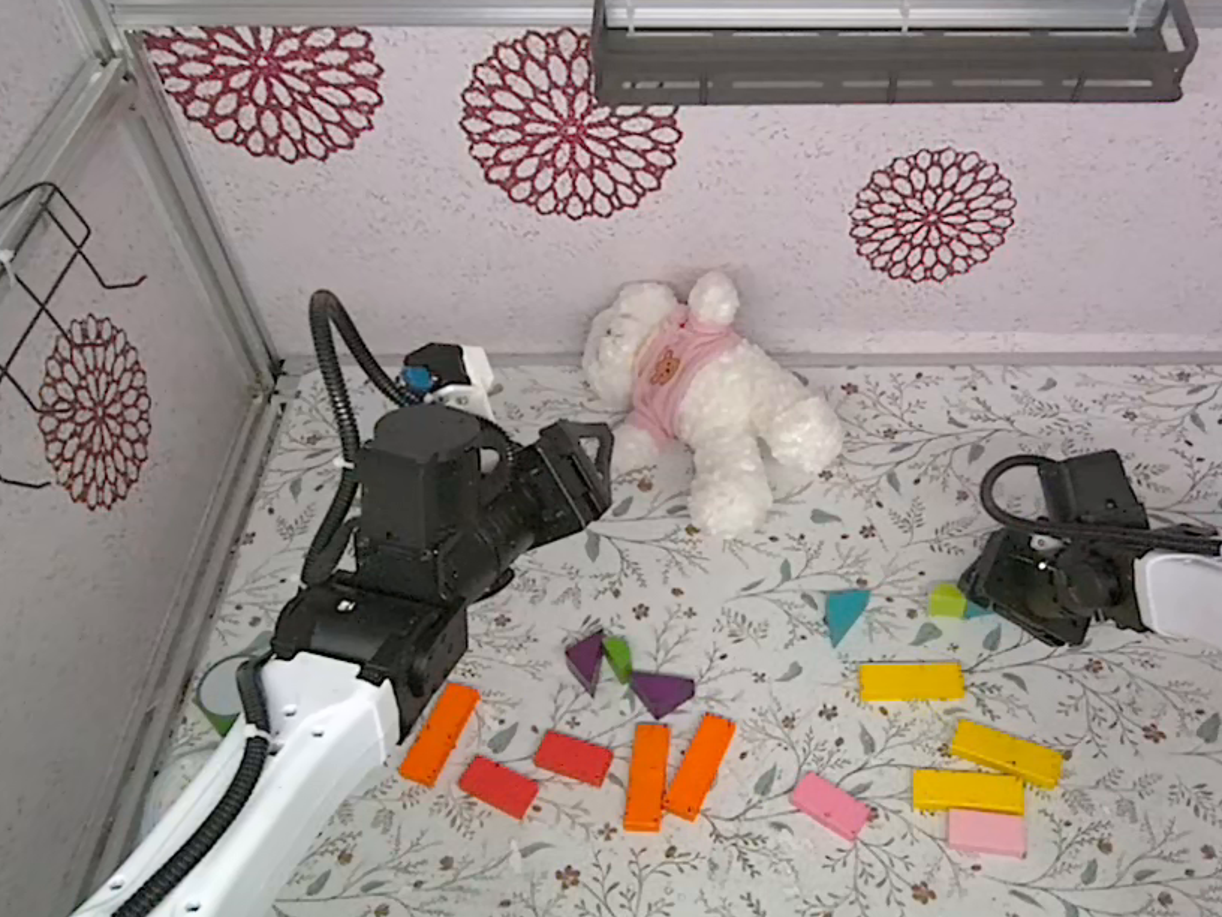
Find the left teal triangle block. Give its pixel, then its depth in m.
(845, 606), 1.031 m
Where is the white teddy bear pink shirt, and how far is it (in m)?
(679, 373), 1.112 m
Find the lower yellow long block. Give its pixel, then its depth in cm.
(930, 788), 91.8 cm
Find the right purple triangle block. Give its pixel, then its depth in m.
(659, 692), 0.972 m
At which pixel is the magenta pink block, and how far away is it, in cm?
(819, 799), 91.3 cm
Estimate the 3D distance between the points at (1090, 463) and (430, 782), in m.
0.590
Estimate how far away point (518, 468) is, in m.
0.707
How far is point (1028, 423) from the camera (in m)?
1.189
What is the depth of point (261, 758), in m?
0.501
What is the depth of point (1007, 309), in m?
1.237
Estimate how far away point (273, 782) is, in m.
0.494
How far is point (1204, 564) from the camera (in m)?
0.686
